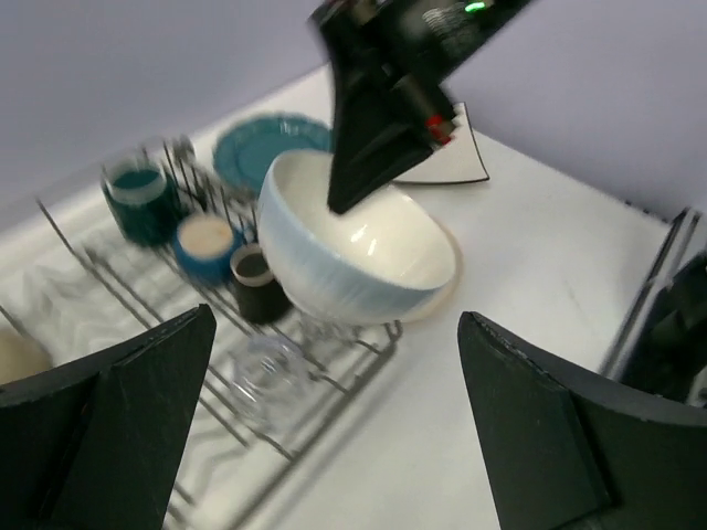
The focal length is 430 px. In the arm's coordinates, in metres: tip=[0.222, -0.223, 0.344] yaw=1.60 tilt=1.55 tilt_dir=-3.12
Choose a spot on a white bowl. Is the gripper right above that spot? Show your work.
White bowl: at (337, 256)
Spot straight below the gripper: (310, 500)
Offset right in the image ≈ 0.001 m
Offset up in the image ≈ 0.047 m
Image right, in the arm's axes = (cos(yaw), sin(yaw)) = (cos(1.60), sin(1.60)) = (-0.029, 1.000)
Image up, in the arm's axes = (-sin(yaw), cos(yaw)) = (-1.000, -0.029)
Move = offset right × image right + offset up × image up = 0.001 × (-0.029, 1.000) + 0.047 × (-1.000, -0.029) = (-0.047, 0.000) m
Goal = tip + move = (0.222, -0.223) + (-0.047, 0.000) = (0.175, -0.223) m
Length of the move = √((-0.047)² + 0.000²) = 0.047 m
Lined up (within 0.02 m)? 0.047 ≥ 0.02, so no
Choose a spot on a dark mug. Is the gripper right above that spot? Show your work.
Dark mug: at (263, 304)
Spot straight below the gripper: (310, 500)
Offset right in the image ≈ -0.068 m
Offset up in the image ≈ 0.189 m
Image right, in the arm's axes = (cos(yaw), sin(yaw)) = (cos(1.60), sin(1.60)) = (-0.029, 1.000)
Image up, in the arm's axes = (-sin(yaw), cos(yaw)) = (-1.000, -0.029)
Move = offset right × image right + offset up × image up = -0.068 × (-0.029, 1.000) + 0.189 × (-1.000, -0.029) = (-0.187, -0.073) m
Goal = tip + move = (0.222, -0.223) + (-0.187, -0.073) = (0.035, -0.296) m
Length of the move = √((-0.187)² + (-0.073)²) = 0.201 m
Lined up (within 0.02 m)? 0.201 ≥ 0.02, so no
